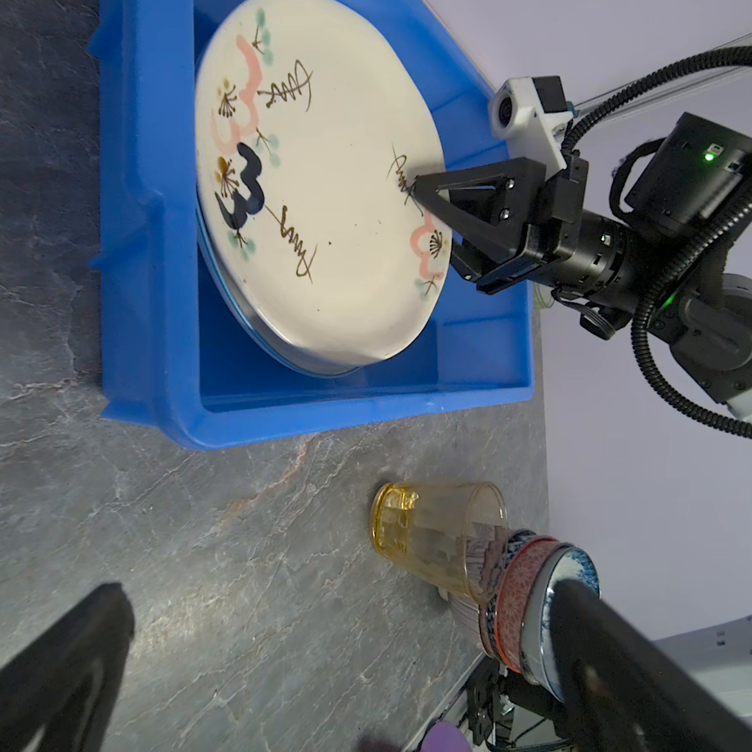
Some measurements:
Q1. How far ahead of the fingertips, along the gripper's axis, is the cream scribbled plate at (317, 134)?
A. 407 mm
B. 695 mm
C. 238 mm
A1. C. 238 mm

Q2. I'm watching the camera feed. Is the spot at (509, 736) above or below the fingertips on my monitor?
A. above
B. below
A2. B. below

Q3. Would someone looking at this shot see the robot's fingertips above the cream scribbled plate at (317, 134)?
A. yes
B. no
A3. B. no

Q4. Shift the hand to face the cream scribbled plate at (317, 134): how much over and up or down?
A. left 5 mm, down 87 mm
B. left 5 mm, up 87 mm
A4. B. left 5 mm, up 87 mm

